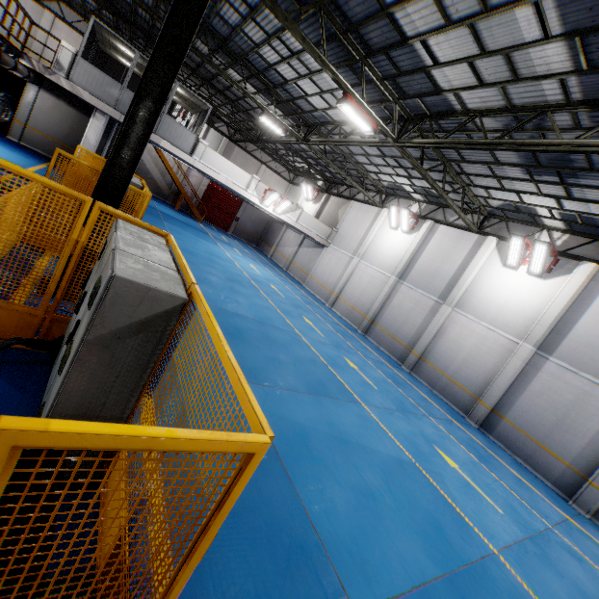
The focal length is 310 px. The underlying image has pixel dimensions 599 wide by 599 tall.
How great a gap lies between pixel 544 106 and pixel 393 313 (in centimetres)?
1207

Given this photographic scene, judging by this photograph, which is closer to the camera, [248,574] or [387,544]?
[248,574]

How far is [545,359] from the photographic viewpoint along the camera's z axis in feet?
40.2

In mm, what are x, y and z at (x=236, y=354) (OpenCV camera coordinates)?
(-1530, 1344, 7477)

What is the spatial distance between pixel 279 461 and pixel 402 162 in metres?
15.7

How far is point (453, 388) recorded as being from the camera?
14.5 metres

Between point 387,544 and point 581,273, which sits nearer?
point 387,544

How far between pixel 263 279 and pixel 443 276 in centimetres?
1024

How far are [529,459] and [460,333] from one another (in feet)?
18.5

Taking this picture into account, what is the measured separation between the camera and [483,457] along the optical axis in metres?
10.2

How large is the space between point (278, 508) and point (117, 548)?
2.19m

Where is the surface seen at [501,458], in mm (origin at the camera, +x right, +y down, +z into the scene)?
(7273, 5746, 11069)

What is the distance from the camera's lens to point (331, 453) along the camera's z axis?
581 centimetres

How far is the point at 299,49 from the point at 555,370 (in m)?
15.6

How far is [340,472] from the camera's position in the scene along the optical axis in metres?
5.41

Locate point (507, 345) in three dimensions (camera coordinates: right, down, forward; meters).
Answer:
(9.07, 2.00, 13.43)

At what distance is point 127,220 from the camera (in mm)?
4300

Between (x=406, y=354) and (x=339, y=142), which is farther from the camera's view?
(x=406, y=354)

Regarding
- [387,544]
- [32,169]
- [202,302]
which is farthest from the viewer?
[32,169]

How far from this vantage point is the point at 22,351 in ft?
13.6

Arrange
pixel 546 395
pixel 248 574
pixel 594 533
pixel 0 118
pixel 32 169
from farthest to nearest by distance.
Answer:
pixel 0 118 → pixel 32 169 → pixel 546 395 → pixel 594 533 → pixel 248 574

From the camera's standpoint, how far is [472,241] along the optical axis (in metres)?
16.2

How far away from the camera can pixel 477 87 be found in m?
8.44
